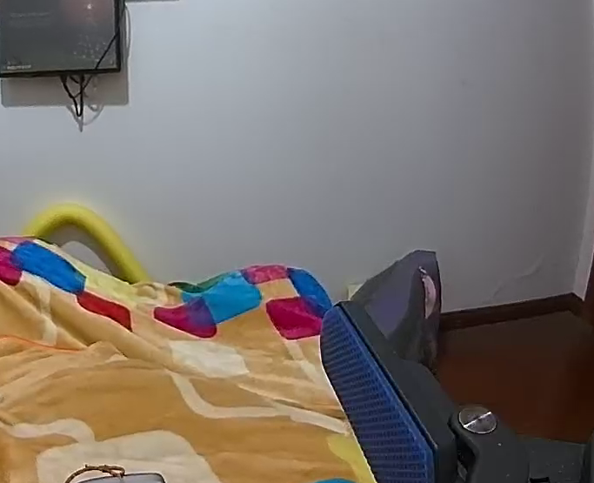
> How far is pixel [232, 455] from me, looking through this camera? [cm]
Approx. 52.6 cm.
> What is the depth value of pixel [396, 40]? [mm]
Approx. 1699 mm.
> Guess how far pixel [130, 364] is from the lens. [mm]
Approx. 636 mm.
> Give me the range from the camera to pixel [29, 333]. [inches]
Approx. 29.9 in.
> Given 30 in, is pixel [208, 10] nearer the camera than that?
No.
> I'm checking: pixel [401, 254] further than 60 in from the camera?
Yes.
